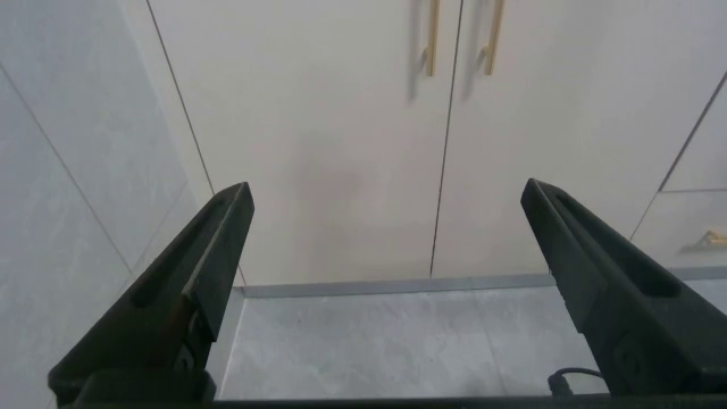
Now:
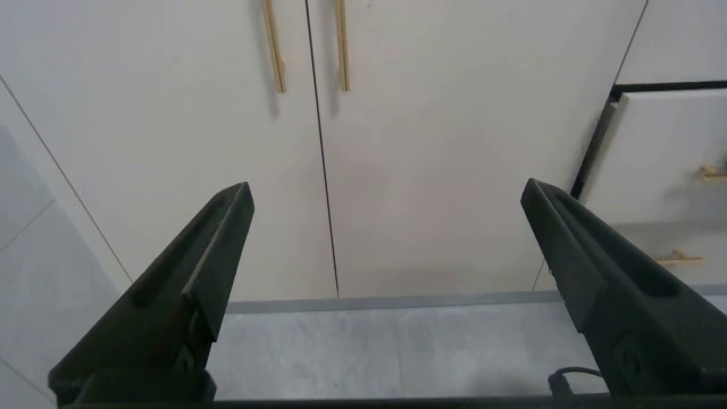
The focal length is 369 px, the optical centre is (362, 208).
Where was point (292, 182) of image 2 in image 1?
[413, 164]
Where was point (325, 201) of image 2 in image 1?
[438, 182]
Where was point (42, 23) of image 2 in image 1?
[225, 13]
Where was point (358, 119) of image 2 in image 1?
[485, 104]
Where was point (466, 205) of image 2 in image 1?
[562, 185]
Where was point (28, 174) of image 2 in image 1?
[175, 157]
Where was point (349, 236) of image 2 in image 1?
[451, 217]
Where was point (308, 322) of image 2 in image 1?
[392, 303]
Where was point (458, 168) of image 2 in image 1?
[562, 150]
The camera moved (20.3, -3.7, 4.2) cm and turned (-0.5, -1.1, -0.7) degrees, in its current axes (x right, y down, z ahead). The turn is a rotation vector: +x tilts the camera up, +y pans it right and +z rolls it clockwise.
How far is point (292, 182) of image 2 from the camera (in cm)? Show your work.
In image 1: (413, 164)
Lens distortion: small
With the camera's turn undone = (413, 164) rotated by (0.5, 1.1, 0.7) degrees = (421, 161)
Shift in x = 421 - 292 = 129 px
Pixels from centre = 421 - 362 = 59 px
Depth = (focal length * move right - pixels from centre * move ahead) / shift = (369 * 20.3 - 59 * 4.2) / 129 = (7490.7 - 247.8) / 129 = 7242.9 / 129 = 56.1 cm
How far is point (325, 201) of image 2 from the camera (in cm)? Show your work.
In image 1: (438, 182)
Lens distortion: small
With the camera's turn undone = (438, 182) rotated by (0.5, 1.1, 0.7) degrees = (446, 180)
Shift in x = 446 - 325 = 121 px
Pixels from centre = 446 - 362 = 84 px
Depth = (focal length * move right - pixels from centre * move ahead) / shift = (369 * 20.3 - 84 * 4.2) / 121 = (7490.7 - 352.8) / 121 = 7137.9 / 121 = 59.0 cm
